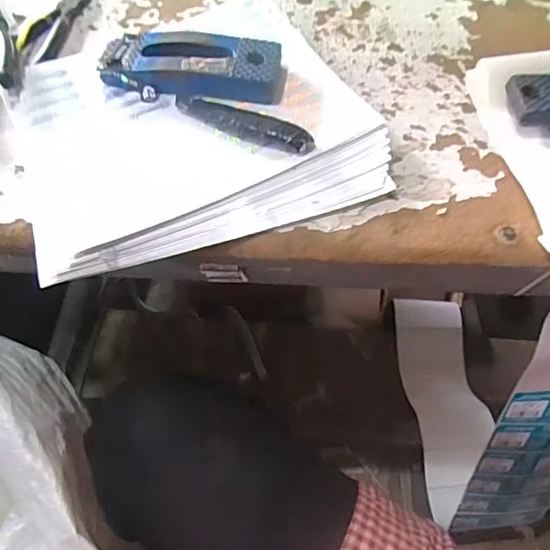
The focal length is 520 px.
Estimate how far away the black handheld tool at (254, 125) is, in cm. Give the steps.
Opposite edges: (175, 105), (315, 143)
Physical size across the view ~ 10.6 cm
Apparent size = sqrt((315 - 175)**2 + (143 - 105)**2) = 145 px
Distance = focal length * physical size / apparent size = 520 * 10.6 / 145 = 38.0 cm
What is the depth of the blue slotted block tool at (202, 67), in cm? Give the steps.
Opposite edges: (99, 63), (283, 69)
Physical size across the view ~ 14.4 cm
Apparent size = sqrt((283 - 99)**2 + (69 - 63)**2) = 184 px
Distance = focal length * physical size / apparent size = 520 * 14.4 / 184 = 40.7 cm
